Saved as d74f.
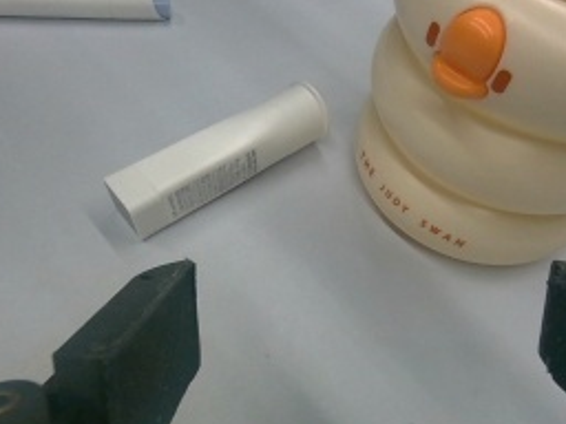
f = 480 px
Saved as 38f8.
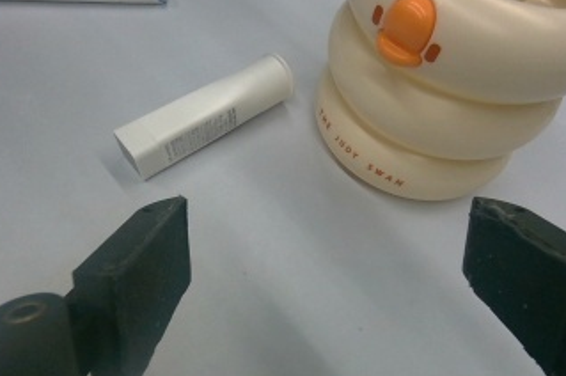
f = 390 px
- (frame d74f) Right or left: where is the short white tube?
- Left.
